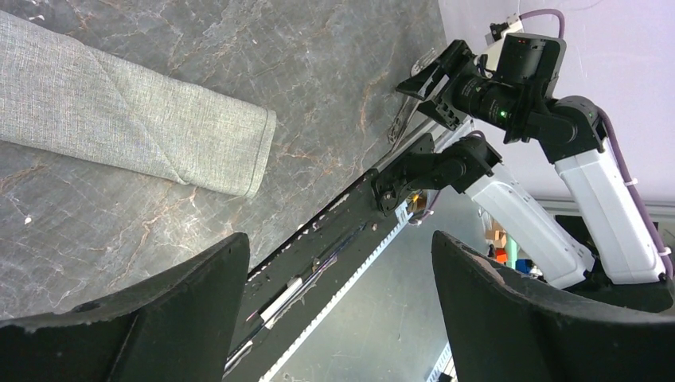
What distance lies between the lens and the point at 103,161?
27.3cm

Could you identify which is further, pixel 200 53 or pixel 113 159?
pixel 200 53

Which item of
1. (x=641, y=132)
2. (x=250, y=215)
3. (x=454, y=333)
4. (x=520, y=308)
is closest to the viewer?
(x=520, y=308)

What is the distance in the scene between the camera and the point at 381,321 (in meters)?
0.58

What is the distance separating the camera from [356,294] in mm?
531

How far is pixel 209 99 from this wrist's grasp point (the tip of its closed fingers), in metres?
0.24

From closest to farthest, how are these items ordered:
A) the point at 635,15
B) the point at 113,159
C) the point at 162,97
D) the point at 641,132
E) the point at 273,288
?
the point at 113,159, the point at 162,97, the point at 273,288, the point at 635,15, the point at 641,132

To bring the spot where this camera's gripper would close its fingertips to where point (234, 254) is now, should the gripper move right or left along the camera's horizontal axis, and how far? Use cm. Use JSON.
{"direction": "left", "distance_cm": 3.8}

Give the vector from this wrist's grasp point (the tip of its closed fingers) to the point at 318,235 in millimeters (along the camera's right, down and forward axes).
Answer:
(-31, 41, 323)

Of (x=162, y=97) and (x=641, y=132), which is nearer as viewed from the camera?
(x=162, y=97)

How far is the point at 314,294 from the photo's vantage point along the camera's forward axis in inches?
18.42

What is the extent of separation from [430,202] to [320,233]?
29.6 cm

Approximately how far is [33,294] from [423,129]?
0.59m

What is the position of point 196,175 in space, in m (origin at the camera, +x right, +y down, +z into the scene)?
(-0.138, -0.016, 0.322)

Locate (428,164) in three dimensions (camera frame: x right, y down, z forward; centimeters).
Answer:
(13.9, -4.6, 55.9)

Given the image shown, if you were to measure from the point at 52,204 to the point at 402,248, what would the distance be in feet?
1.63

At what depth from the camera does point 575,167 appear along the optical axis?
1.355 feet

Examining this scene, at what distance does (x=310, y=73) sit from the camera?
1.472 ft

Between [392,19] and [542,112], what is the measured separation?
11.91 inches

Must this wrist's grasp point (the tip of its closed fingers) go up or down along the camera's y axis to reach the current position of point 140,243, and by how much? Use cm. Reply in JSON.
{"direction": "down", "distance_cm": 2.8}

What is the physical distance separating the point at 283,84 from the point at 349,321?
1.155ft

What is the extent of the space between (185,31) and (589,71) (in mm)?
683

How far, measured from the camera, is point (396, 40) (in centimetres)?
58.6

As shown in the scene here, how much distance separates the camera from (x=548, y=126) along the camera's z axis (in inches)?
15.83

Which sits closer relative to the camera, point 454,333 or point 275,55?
point 454,333

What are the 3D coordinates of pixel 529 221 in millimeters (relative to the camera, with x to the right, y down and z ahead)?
(265, 42, 484)

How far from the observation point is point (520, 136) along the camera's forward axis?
0.43 meters
